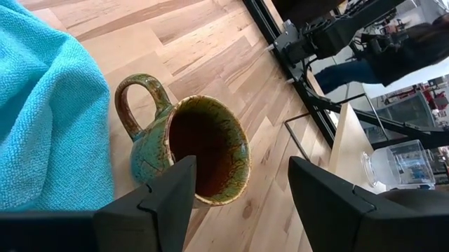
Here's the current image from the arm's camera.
**Looking down the gripper's axis, how far ahead of the tips is the turquoise cloth at pixel (x=49, y=119)?
Options: 94 mm | 64 mm | 44 mm | 30 mm**
94 mm

**How far is the turquoise cloth at pixel (x=49, y=119) laterally from where the fingertips are?
Options: 168 mm right | 168 mm left**
168 mm left

**Is the brown mug at pixel (x=200, y=150) left or right of the gripper, and by how much?
Options: 41 mm left | 41 mm right**
41 mm left

